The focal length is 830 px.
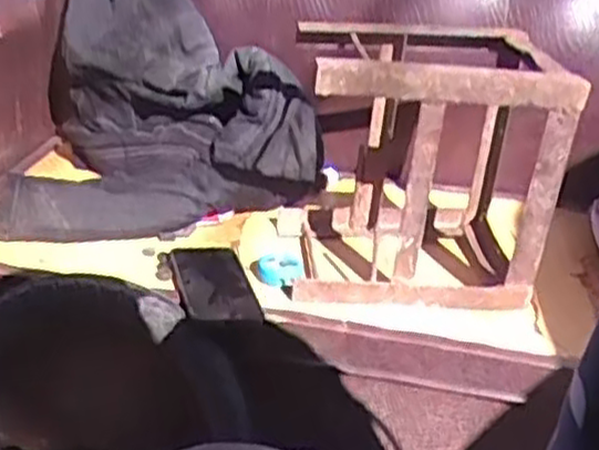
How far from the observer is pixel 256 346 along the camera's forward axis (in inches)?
34.39

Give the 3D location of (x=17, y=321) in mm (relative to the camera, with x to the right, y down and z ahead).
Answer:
(-296, 102, 861)

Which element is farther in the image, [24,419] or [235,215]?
[235,215]

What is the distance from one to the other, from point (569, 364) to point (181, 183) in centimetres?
50.7

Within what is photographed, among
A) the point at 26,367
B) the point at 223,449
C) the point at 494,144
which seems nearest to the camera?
the point at 223,449

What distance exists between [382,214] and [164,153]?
29.8cm

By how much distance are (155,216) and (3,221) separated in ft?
0.589

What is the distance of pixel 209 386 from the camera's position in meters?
0.872

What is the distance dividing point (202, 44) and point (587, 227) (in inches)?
22.19

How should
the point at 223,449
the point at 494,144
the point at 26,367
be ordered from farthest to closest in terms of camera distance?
1. the point at 494,144
2. the point at 26,367
3. the point at 223,449

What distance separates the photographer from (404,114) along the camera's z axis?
44.11 inches

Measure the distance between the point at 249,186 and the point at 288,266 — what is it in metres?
0.180

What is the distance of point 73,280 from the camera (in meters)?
0.854

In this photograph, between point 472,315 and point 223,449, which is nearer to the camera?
point 223,449

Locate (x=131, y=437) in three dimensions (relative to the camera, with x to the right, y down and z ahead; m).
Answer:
(-0.207, 0.260, 1.010)

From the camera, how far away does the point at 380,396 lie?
0.913 meters

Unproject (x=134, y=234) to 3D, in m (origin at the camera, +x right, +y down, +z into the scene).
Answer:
(-0.199, 0.011, 0.994)

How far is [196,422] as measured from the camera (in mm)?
899

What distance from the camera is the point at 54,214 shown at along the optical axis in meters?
0.977

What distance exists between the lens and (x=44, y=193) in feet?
3.290

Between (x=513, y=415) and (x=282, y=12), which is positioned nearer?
(x=513, y=415)

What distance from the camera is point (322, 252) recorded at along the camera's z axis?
104.3 centimetres

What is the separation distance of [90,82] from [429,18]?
1.493ft
